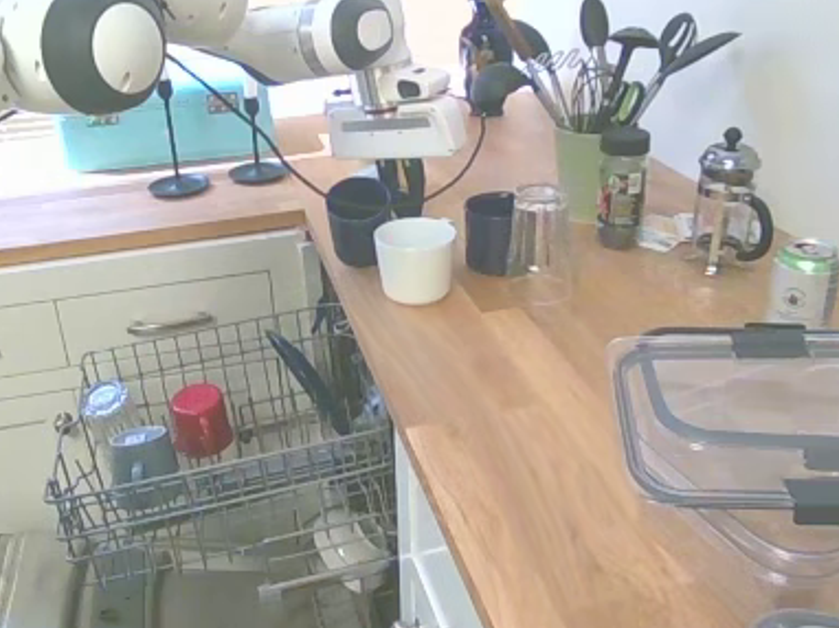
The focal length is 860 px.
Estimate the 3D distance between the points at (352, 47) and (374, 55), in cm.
3.7
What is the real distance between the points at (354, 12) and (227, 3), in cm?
21.2
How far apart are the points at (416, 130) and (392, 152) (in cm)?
5.3
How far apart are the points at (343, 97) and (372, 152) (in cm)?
8.5
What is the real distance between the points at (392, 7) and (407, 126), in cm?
14.8
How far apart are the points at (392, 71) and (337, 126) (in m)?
0.13
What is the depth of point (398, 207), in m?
1.17
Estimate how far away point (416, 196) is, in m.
1.14
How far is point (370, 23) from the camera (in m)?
0.99
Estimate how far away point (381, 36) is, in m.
1.01
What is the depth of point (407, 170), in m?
1.13
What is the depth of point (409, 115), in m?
1.09
